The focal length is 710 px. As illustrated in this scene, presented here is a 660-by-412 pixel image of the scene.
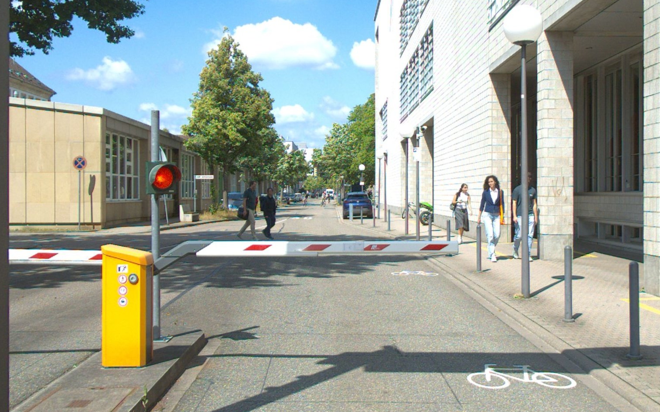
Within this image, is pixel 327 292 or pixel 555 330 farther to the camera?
pixel 327 292

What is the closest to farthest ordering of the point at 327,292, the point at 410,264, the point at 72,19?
the point at 327,292 → the point at 410,264 → the point at 72,19

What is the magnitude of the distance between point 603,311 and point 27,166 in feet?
91.1

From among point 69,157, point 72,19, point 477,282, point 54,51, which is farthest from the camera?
point 69,157

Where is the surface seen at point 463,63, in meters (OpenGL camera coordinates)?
(4.68, 4.78, -24.54)

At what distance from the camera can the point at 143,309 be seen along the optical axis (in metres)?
5.57

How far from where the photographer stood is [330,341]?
24.0 ft

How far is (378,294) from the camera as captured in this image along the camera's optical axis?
10545 millimetres

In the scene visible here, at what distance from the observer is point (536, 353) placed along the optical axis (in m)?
6.81

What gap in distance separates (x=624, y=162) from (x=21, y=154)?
964 inches

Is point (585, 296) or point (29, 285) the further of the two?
point (29, 285)

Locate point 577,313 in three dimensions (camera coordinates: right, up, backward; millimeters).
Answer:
(3042, -1255, -8612)

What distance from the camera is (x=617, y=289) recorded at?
33.9 feet

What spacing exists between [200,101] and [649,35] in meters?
34.0

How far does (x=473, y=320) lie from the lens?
8.53m

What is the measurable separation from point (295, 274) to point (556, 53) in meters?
7.33

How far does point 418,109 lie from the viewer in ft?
124

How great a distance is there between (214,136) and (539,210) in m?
27.7

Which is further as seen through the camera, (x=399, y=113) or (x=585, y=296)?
(x=399, y=113)

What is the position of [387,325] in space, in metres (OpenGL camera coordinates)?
(0.66, -1.30, -8.11)

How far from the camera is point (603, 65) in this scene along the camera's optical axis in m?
18.7

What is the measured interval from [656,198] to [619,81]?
975 centimetres

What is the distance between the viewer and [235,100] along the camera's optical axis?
4504 cm
